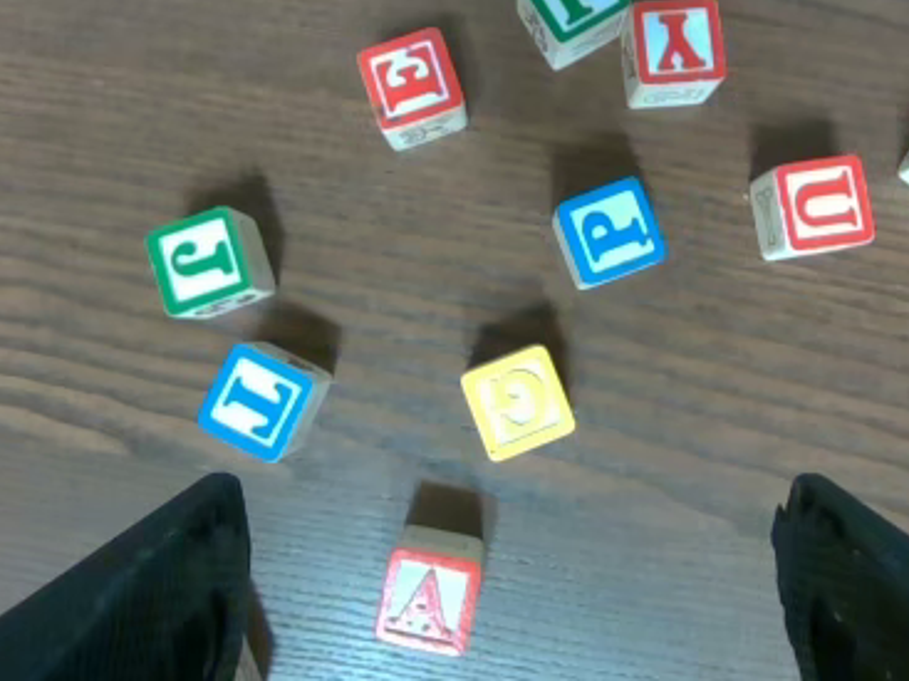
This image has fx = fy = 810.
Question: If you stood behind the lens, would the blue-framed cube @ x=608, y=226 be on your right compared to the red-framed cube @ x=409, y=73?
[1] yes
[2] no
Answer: [1] yes

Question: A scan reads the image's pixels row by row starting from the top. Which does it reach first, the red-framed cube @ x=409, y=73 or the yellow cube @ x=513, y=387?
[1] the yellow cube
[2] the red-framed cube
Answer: [2] the red-framed cube

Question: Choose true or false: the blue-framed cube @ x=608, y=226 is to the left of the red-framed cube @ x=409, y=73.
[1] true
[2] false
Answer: [2] false

